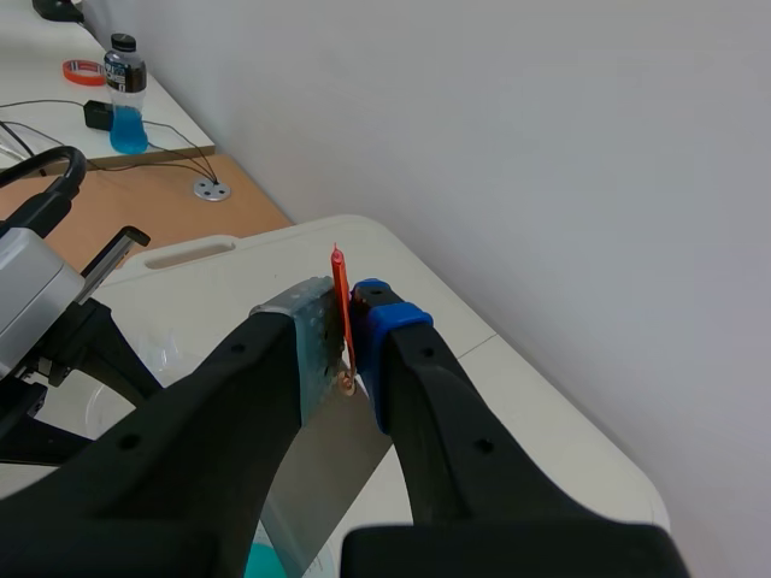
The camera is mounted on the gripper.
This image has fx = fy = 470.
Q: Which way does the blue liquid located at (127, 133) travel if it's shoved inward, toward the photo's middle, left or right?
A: Right.
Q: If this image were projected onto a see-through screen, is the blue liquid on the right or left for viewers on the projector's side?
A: Left.
